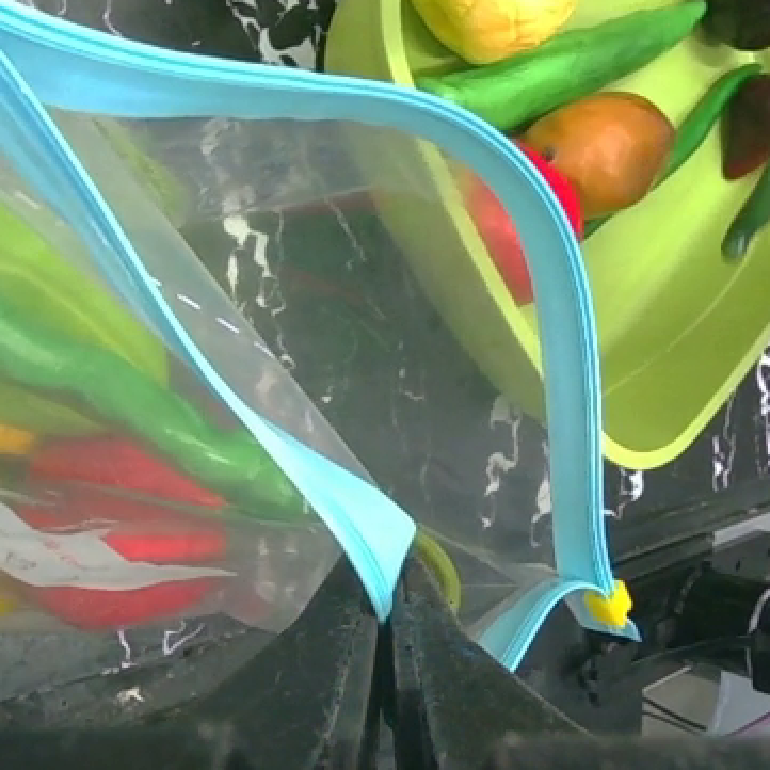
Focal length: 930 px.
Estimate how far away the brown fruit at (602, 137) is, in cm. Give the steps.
Real size: about 5.3 cm
Edge pixels: (574, 103), (645, 191)
Apparent size = sqrt((645 - 574)^2 + (191 - 103)^2) = 113 px
Distance = focal length * real size / apparent size = 930 * 5.3 / 113 = 43.6 cm
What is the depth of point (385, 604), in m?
0.119
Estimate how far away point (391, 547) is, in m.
0.125
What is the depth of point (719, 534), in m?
0.622
